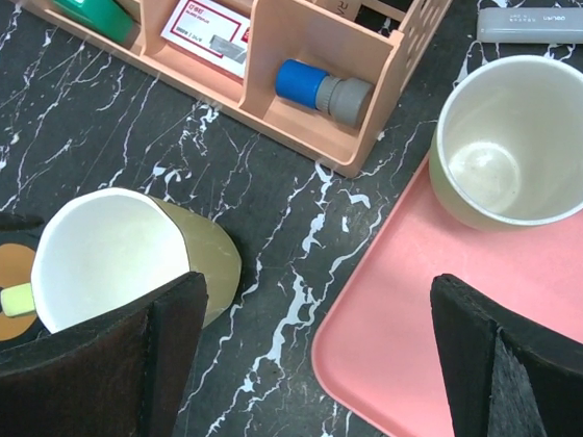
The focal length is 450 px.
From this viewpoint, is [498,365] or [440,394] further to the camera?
[440,394]

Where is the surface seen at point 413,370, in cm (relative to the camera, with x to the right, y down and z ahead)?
(8.2, 10.3, 29.4)

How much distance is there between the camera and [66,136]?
0.371 meters

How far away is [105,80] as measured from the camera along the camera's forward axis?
370 mm

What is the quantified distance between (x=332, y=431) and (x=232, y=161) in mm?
204

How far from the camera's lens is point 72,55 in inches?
14.90

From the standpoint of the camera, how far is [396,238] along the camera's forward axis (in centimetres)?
30.6

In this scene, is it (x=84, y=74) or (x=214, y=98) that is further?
(x=84, y=74)

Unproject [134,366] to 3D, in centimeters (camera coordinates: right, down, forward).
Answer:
(-3.3, 3.2, 10.0)

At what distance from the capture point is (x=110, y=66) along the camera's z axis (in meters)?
0.370

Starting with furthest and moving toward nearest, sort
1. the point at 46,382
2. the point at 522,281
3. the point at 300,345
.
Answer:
the point at 300,345, the point at 522,281, the point at 46,382

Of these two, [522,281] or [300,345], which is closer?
[522,281]

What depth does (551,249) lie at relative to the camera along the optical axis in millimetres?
283

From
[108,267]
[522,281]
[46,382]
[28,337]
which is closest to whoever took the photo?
[46,382]

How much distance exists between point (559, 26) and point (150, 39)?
0.274 metres

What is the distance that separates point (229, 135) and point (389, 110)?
0.119m

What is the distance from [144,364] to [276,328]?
22.1 cm

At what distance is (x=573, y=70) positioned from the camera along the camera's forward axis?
0.198m

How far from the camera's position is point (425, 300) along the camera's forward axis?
0.976 ft

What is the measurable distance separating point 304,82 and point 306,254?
117 mm

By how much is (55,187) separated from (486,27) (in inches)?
13.39

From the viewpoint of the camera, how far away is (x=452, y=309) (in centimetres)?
11.9

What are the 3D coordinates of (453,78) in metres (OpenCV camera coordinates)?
(0.115, -0.100, 0.312)
